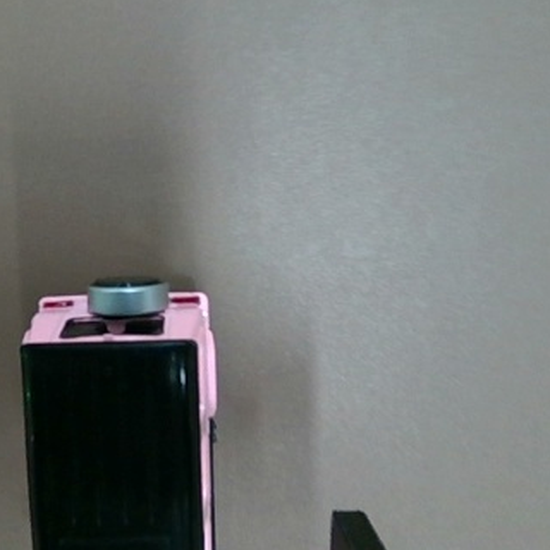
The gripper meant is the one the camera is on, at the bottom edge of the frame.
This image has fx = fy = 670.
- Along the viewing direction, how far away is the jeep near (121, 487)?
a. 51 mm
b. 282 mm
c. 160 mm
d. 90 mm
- c.
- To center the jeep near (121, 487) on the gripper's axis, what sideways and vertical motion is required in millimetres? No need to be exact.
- 3 mm to the left / 11 mm up
